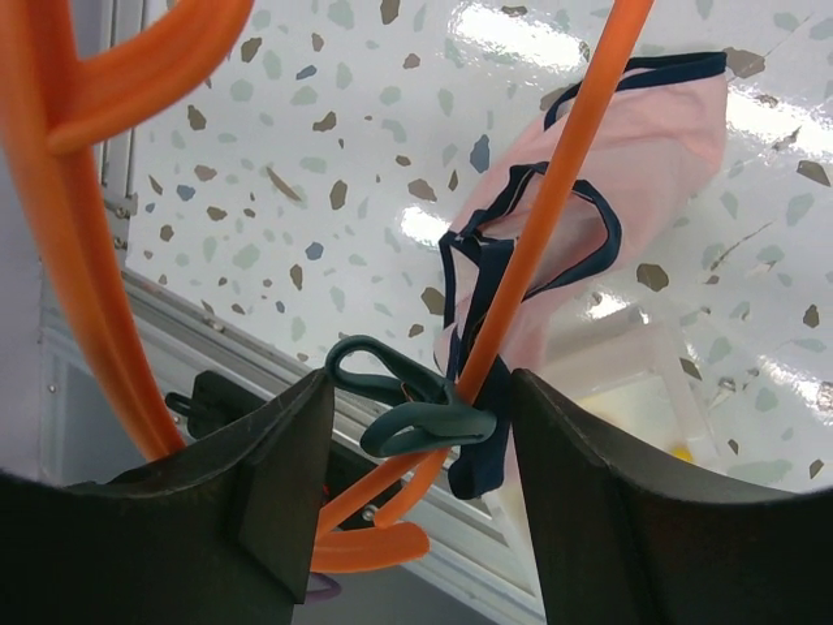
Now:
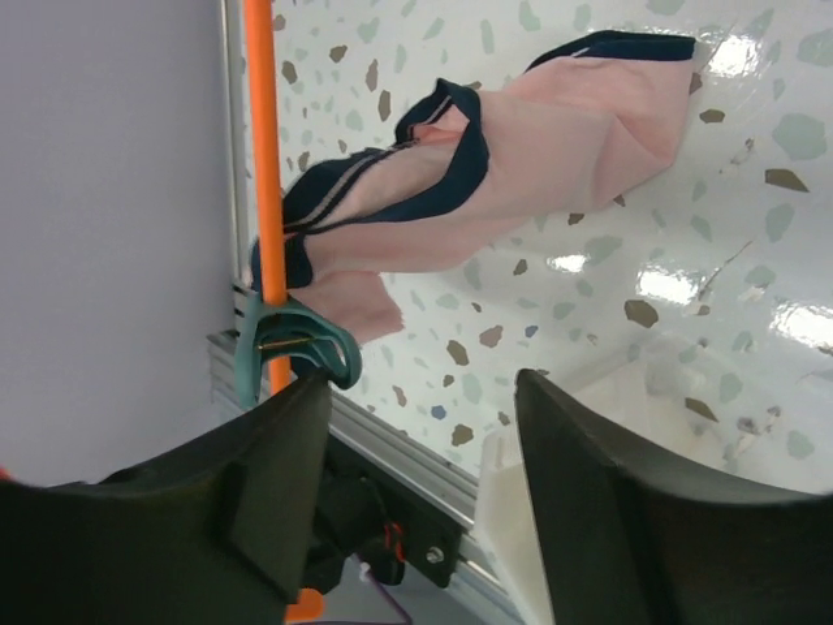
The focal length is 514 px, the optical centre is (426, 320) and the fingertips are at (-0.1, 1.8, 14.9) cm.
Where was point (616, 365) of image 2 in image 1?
[617, 324]
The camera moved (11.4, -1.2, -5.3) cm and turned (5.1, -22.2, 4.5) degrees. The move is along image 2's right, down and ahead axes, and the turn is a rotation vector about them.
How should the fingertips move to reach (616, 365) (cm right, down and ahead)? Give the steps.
Same point in image 1: (617, 324)
Lens distortion: small
Corrected for the turn = (617, 324) rotated by (-5.1, 22.2, -4.5) degrees = (901, 349)
Disparity in x = 901 − 616 = 285 px
Pixels from centre = 901 − 426 = 475 px
Depth = (focal length × move right − pixels from centre × move ahead) / disparity = (514 × 11.4 − 475 × (-5.3)) / 285 = (5859.6 − (-2517.5)) / 285 = 8377.1 / 285 = 29.4 cm
Right of the camera = (x − centre x) × depth / focal length = (616 − 426) × 29.4 / 514 = 10.9 cm
Down from the camera = (y − centre y) × depth / focal length = (365 − 320) × 29.4 / 514 = 2.6 cm
Offset = (right, down, depth) − fingertips = (10.9, 2.6, 29.4) − (-0.1, 1.8, 14.9) = (11.0, 0.8, 14.5) cm
Between the fingers? no
